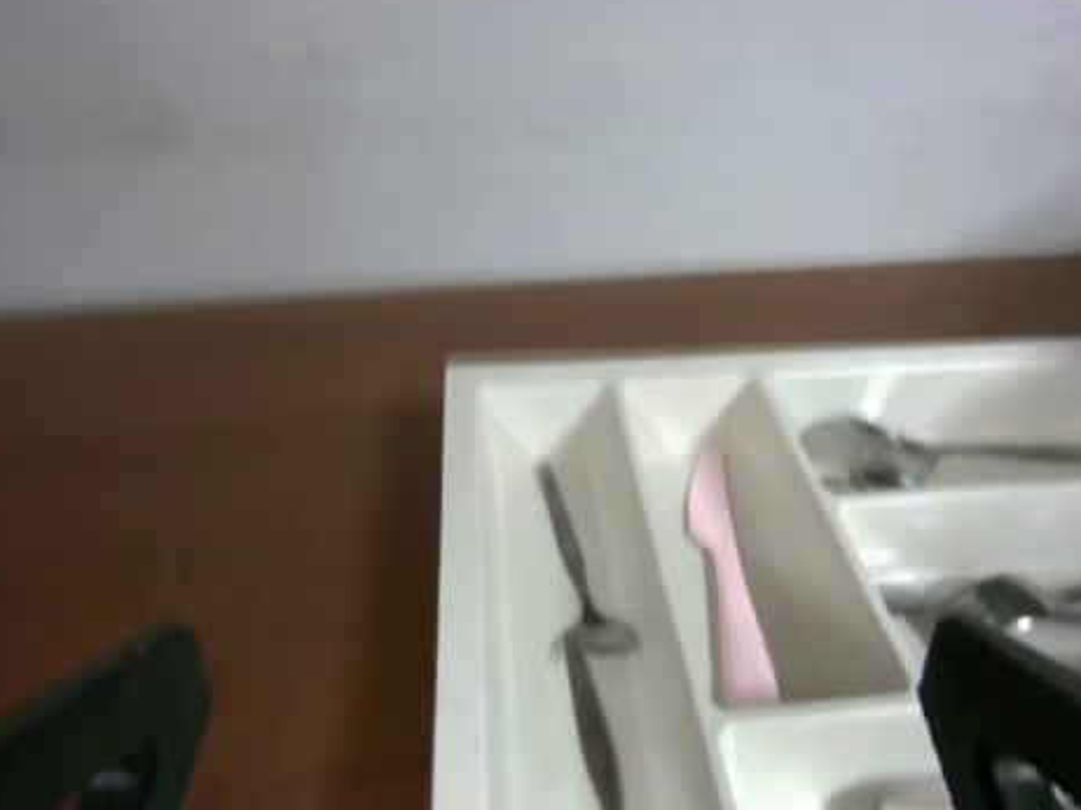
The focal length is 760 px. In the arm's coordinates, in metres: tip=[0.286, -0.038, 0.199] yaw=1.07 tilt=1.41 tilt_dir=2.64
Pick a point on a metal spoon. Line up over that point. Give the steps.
Metal spoon: pixel (866, 457)
Spot straight below the gripper: below the picture
Gap right in the picture ≈ 0.169 m
Gap up in the picture ≈ 0.269 m
Picture right, in the arm's axes = (cos(yaw), sin(yaw)) = (cos(1.07), sin(1.07)) = (0.480, 0.877)
Picture up, in the arm's axes = (-sin(yaw), cos(yaw)) = (-0.877, 0.480)
Move = gap right × picture right + gap up × picture up = 0.169 × (0.480, 0.877) + 0.269 × (-0.877, 0.480) = (-0.155, 0.277) m
New position = tip + move = (0.286, -0.038) + (-0.155, 0.277) = (0.131, 0.239) m
Distance to move = √((-0.155)² + 0.277²) = 0.317 m
Lined up before moving (within 0.02 m)? 0.317 ≥ 0.02, so no
